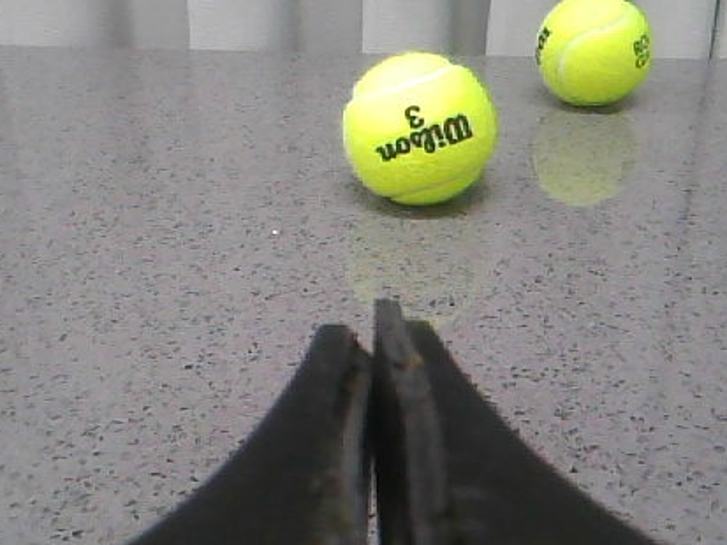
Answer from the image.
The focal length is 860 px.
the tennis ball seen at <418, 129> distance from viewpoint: 36.9 centimeters
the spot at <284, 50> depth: 67.8 centimeters
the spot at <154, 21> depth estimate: 68.5 centimeters
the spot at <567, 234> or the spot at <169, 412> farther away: The spot at <567, 234>
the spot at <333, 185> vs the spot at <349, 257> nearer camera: The spot at <349, 257>
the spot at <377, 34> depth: 65.6 centimeters
